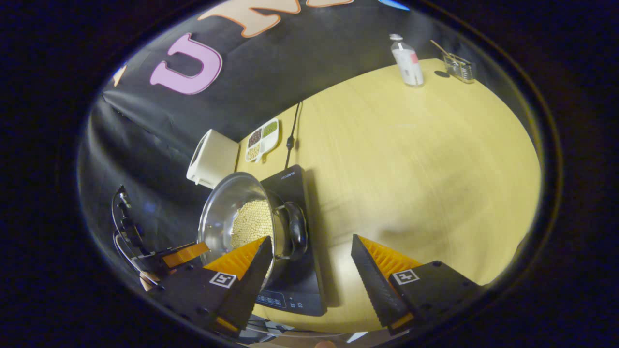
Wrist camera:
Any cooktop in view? yep
